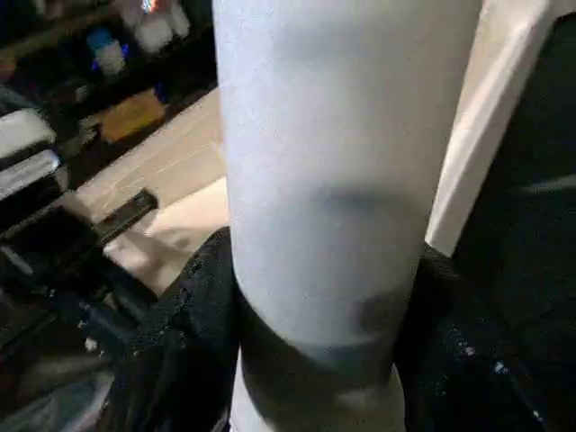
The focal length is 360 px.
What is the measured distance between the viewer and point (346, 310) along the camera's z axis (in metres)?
0.07

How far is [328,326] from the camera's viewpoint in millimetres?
68

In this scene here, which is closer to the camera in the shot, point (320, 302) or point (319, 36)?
point (319, 36)

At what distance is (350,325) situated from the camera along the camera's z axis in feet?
0.23

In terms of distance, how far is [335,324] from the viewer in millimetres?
68

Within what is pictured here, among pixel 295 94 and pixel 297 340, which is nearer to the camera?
pixel 295 94

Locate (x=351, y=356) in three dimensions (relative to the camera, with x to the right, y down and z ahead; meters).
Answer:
(0.013, 0.029, 0.073)

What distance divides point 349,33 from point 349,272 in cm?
3.7

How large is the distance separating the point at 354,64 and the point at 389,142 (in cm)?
1.2

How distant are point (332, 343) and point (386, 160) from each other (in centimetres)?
3.8

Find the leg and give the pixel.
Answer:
[334, 134]

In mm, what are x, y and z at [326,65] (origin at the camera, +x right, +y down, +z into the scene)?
(5, -20, 47)

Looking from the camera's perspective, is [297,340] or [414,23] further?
[297,340]

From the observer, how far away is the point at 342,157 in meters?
0.05

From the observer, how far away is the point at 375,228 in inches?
2.29

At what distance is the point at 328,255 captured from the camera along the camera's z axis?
60 mm

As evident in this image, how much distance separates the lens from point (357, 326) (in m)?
0.07
